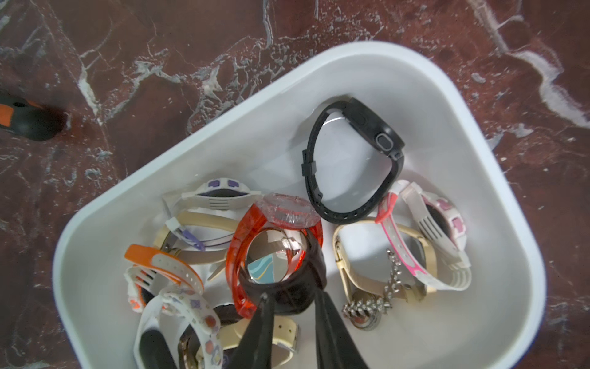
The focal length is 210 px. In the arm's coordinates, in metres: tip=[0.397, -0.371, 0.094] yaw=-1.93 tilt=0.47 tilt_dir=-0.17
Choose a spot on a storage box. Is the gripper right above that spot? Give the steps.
Storage box: at (224, 137)
Spot straight below the gripper: (303, 247)
Gap right in the picture ≈ -0.041 m
Gap up in the picture ≈ 0.074 m
Picture right, in the arm's axes = (cos(yaw), sin(yaw)) = (cos(-1.93), sin(-1.93)) = (-0.352, -0.936)
Picture up, in the arm's axes = (-sin(yaw), cos(yaw)) = (0.936, -0.352)
Move = gap right * picture right + gap up * picture up = -0.041 * (-0.352, -0.936) + 0.074 * (0.936, -0.352) = (0.084, 0.012) m
New position = tip + move = (0.397, -0.371) + (0.084, 0.012) = (0.481, -0.359) m
Distance to move = sqrt(0.084^2 + 0.012^2) = 0.085 m
Lined up (within 0.02 m)? 0.085 >= 0.02, so no
